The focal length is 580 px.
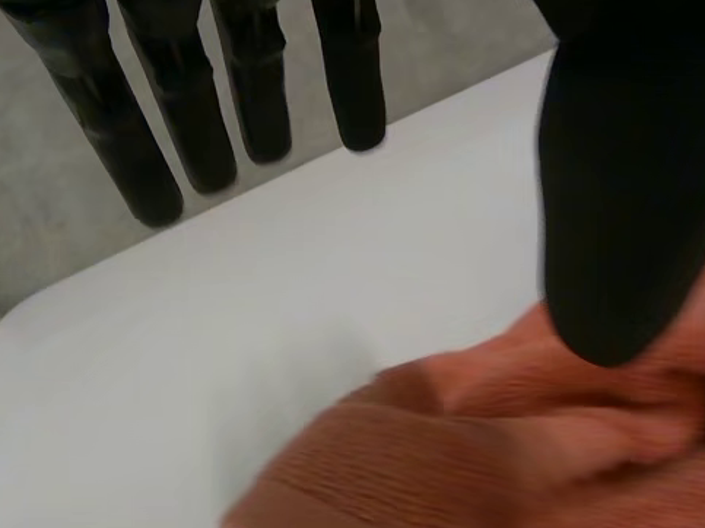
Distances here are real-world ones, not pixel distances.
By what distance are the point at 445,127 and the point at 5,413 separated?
480 millimetres

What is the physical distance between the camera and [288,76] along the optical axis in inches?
25.78

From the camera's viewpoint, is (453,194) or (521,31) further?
(521,31)

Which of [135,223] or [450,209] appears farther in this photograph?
[135,223]

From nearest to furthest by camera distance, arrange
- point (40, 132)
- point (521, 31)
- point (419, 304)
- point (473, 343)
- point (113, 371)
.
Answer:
point (473, 343)
point (419, 304)
point (113, 371)
point (40, 132)
point (521, 31)

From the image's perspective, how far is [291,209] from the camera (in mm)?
572

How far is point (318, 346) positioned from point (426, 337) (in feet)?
0.226

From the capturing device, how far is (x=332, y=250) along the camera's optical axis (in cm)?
45.1

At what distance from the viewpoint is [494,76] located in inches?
28.27

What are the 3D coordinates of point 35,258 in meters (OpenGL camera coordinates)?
(-0.362, 0.006, -0.652)

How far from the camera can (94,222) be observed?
2.148 ft

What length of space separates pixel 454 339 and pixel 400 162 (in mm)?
297

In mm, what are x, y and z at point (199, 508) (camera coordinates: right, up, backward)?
(-73, -116, -265)

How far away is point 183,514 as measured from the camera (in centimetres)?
26.5

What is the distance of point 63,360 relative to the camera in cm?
46.6

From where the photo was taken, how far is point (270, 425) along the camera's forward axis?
0.296 meters

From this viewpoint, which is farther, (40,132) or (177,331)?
(40,132)

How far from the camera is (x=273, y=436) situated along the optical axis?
28.8 cm

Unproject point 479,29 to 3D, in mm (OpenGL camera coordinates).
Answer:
(151, 279, -695)

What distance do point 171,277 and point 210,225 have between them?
0.357 ft

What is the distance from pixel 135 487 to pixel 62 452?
85 mm

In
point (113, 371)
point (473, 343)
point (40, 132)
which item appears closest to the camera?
point (473, 343)

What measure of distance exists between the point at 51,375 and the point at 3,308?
0.259 metres
